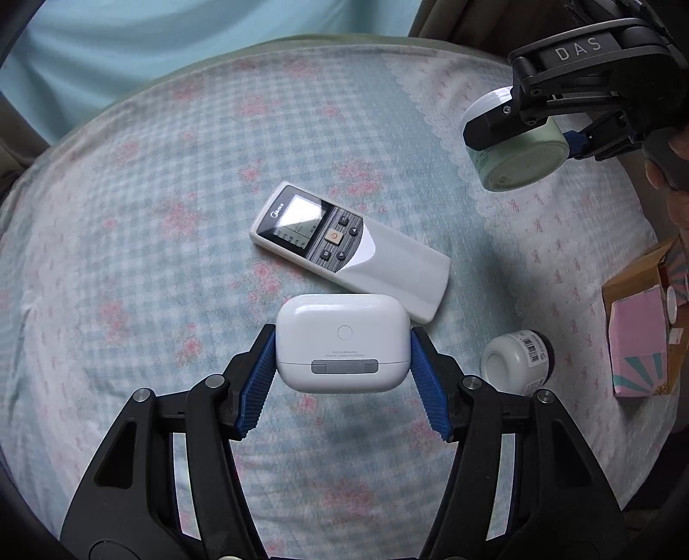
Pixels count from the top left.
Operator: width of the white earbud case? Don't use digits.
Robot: five centimetres
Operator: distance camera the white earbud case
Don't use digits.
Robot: ten centimetres
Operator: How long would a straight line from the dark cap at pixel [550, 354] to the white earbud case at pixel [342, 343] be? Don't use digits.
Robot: seventeen centimetres
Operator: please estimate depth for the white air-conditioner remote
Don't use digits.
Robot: nineteen centimetres
